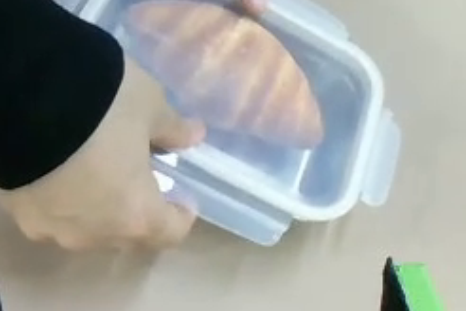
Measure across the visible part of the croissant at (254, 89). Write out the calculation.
Physical span ≈ 14.4 cm
Endpoints: (135, 6), (322, 136)
Span in pixels = sqrt((322 - 135)^2 + (136 - 6)^2) = 228 px
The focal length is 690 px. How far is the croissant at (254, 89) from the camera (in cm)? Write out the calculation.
Distance from the camera = focal length * physical span / span in pixels = 690 * 14.4 / 228 = 43.6 cm
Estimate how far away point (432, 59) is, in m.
0.552
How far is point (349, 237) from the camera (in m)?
0.445
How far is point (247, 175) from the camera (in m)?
0.380
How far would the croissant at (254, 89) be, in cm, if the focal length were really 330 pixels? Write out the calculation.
Distance from the camera = focal length * physical span / span in pixels = 330 * 14.4 / 228 = 20.8 cm
